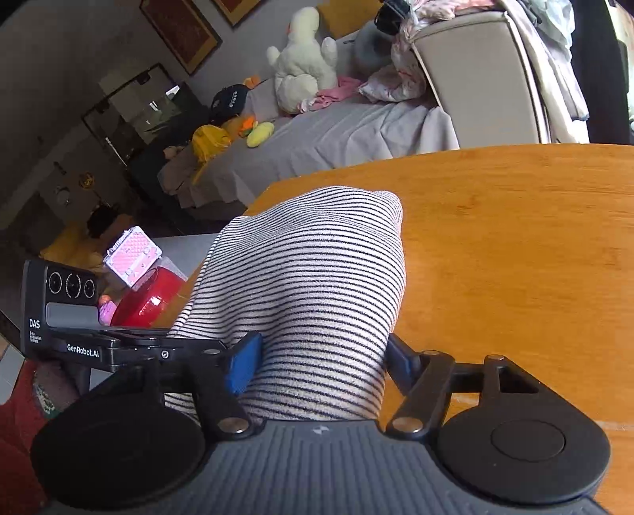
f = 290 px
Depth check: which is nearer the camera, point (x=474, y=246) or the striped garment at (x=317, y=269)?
the striped garment at (x=317, y=269)
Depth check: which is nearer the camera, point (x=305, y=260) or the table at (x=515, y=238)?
point (x=305, y=260)
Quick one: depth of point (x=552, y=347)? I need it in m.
0.121 metres
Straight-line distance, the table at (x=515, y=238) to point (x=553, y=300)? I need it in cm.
6.2 centimetres
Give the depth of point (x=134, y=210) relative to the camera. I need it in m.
3.002 metres
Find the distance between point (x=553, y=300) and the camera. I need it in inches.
5.4 inches
